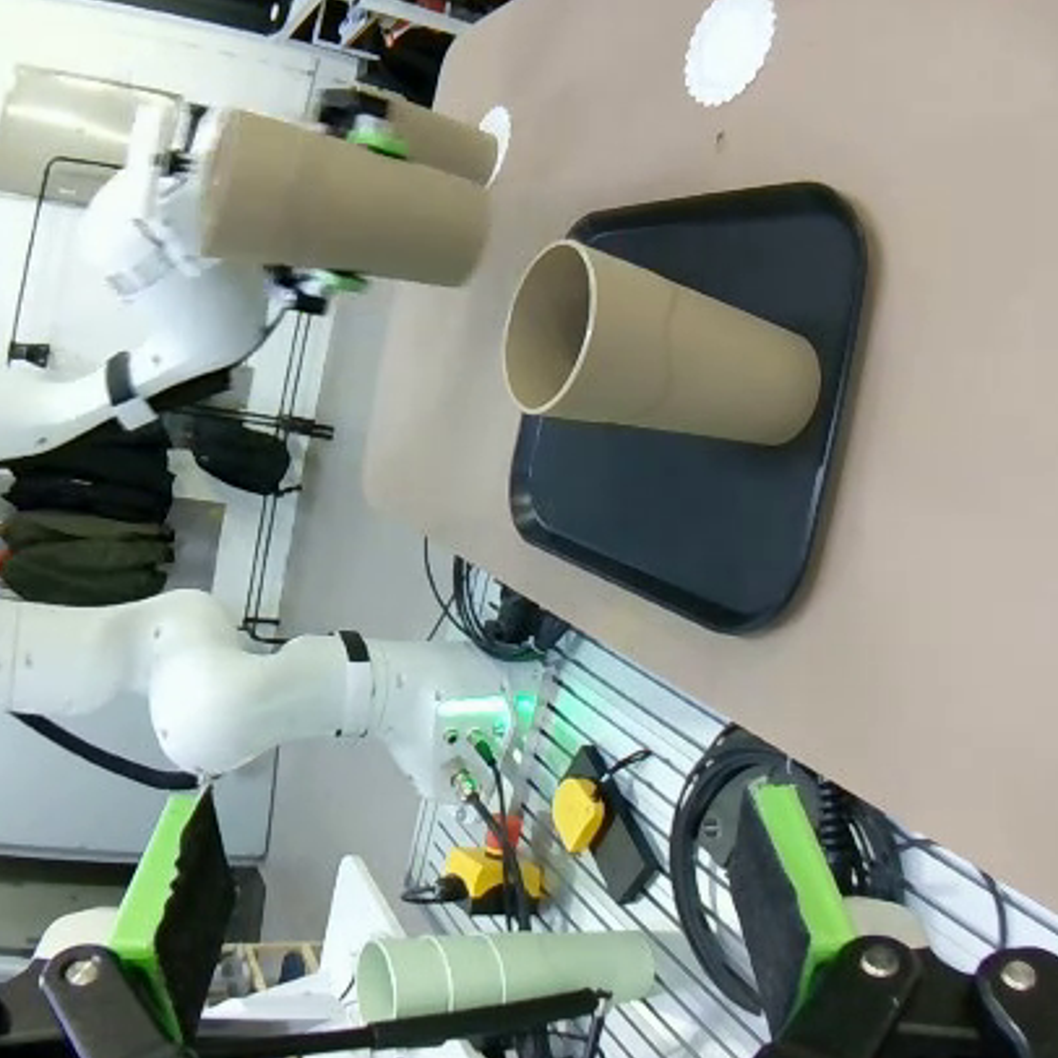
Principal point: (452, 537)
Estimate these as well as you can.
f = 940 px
Question: Please state where the tan tumbler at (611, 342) is relative to the camera as three numbers (x, y, z) in cm, using axes x forward, y left, z up.
Answer: 41.4, -7.1, 9.0

